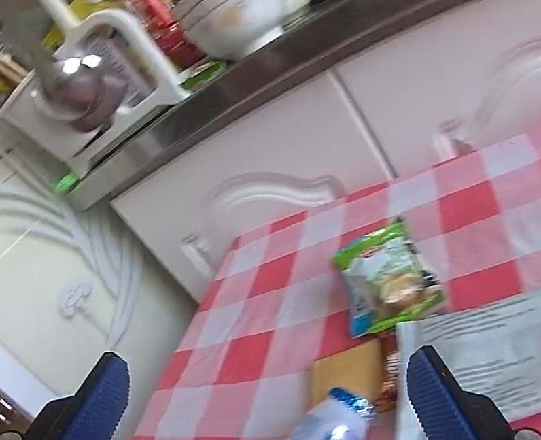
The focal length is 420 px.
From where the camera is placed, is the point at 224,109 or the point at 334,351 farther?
the point at 224,109

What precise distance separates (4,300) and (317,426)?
0.518 meters

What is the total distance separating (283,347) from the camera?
13.92 inches

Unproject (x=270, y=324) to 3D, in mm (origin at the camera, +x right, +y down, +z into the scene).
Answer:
(0, 100, 391)

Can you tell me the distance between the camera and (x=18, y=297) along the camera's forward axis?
1.765 ft

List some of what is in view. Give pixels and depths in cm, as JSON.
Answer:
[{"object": "packet", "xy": [345, 375], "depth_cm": 27.5}, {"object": "pouch", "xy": [511, 351], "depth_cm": 19.5}, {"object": "snack bag", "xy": [388, 277], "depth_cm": 28.3}]

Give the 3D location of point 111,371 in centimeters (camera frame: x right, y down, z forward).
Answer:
(-4.1, 3.9, 9.8)

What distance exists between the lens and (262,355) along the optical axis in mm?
361

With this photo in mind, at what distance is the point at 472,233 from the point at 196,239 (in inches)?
16.30

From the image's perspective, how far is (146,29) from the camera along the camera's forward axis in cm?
57.8

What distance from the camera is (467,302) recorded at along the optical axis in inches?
10.59

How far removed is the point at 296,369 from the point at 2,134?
602mm

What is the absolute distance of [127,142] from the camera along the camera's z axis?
0.561 m

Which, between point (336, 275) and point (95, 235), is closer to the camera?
point (336, 275)

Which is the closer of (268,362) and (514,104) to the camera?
(268,362)

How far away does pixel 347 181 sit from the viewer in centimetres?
49.8

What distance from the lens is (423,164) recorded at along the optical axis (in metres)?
0.456

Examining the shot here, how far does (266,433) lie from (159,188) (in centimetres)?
39.5
